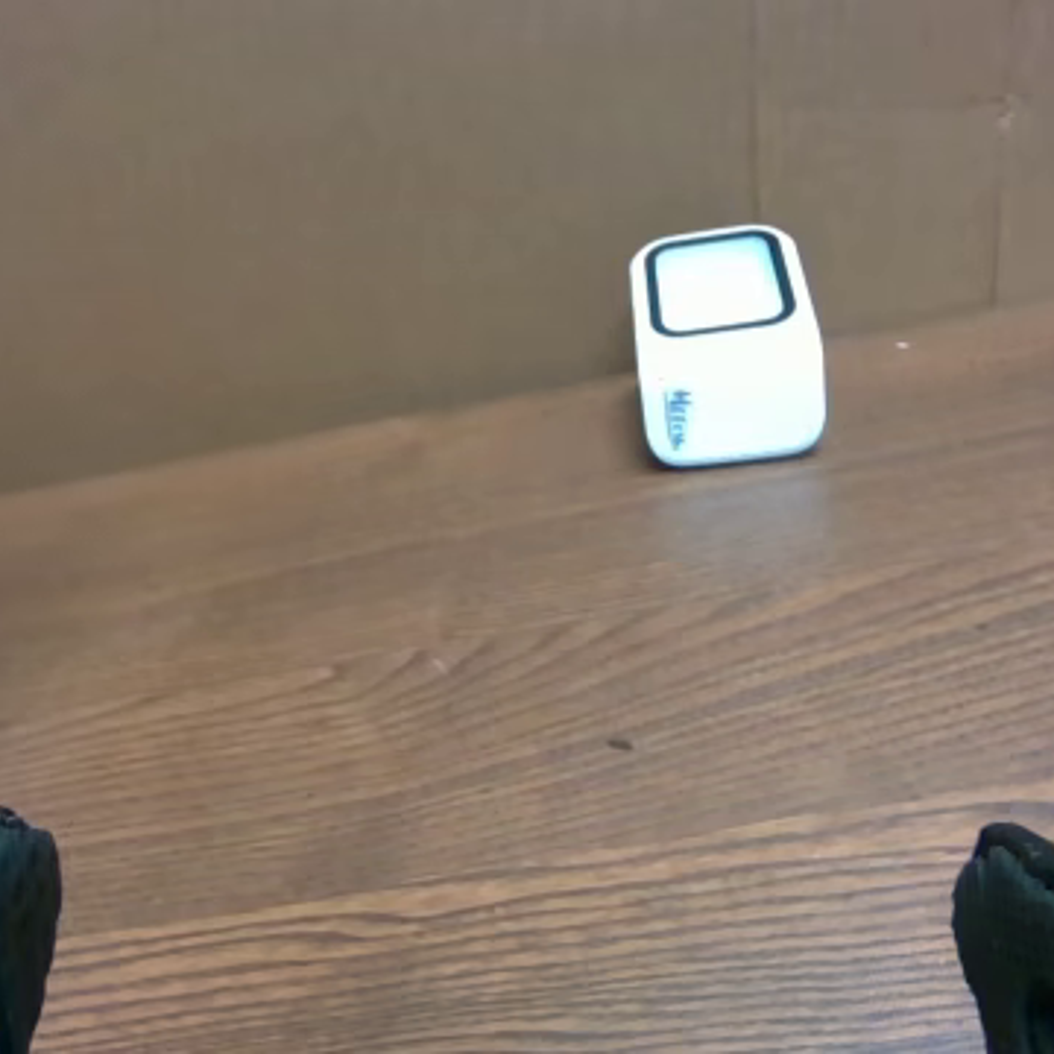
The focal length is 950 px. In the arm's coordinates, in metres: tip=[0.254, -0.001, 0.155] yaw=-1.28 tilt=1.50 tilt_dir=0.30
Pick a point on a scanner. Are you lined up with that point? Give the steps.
Scanner: pixel (733, 349)
Going straight down, the gripper lands: below the picture
Offset right in the picture: about 0.100 m
Offset up in the picture: about 0.386 m
Picture right, in the arm's axes = (cos(yaw), sin(yaw)) = (cos(-1.28), sin(-1.28)) = (0.287, -0.958)
Picture up, in the arm's axes = (-sin(yaw), cos(yaw)) = (0.958, 0.287)
Move = offset right * picture right + offset up * picture up = 0.100 * (0.287, -0.958) + 0.386 * (0.958, 0.287) = (0.398, 0.015) m
Target = tip + move = (0.254, -0.001) + (0.398, 0.015) = (0.652, 0.014) m
Length of the move = sqrt(0.398^2 + 0.015^2) = 0.398 m
Lined up (within 0.02 m)? 0.398 >= 0.02, so no
